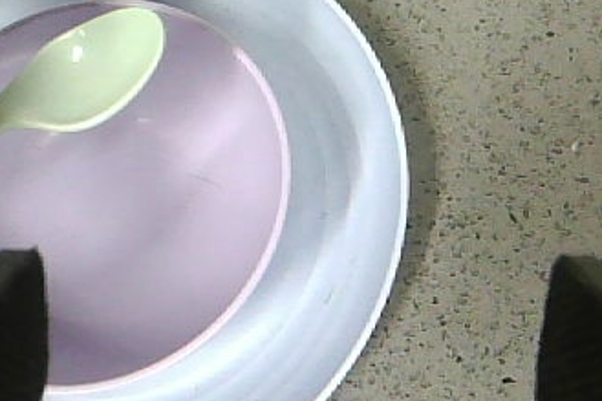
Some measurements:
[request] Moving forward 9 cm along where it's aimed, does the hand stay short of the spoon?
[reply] Yes
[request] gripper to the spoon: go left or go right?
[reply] Left, I think.
